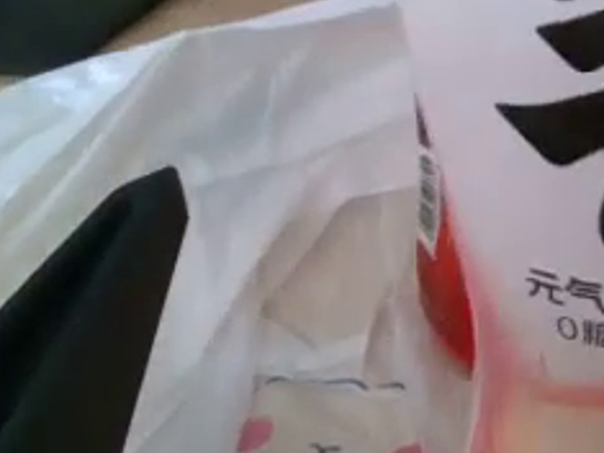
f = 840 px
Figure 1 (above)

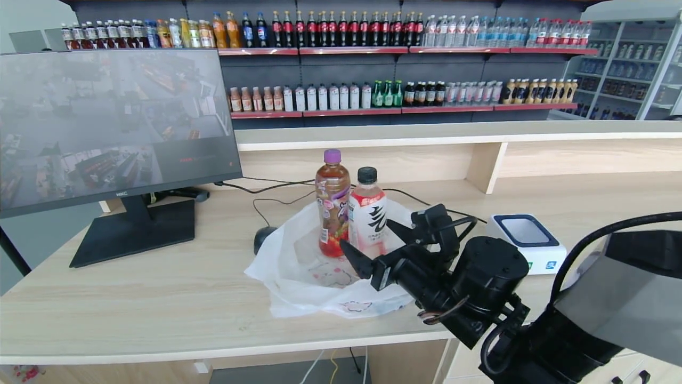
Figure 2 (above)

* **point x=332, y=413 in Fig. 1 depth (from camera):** 23.3cm
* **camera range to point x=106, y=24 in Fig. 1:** 52.1cm
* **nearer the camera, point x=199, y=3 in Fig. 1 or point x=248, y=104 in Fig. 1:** point x=248, y=104 in Fig. 1
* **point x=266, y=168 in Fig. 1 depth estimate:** 26.6cm
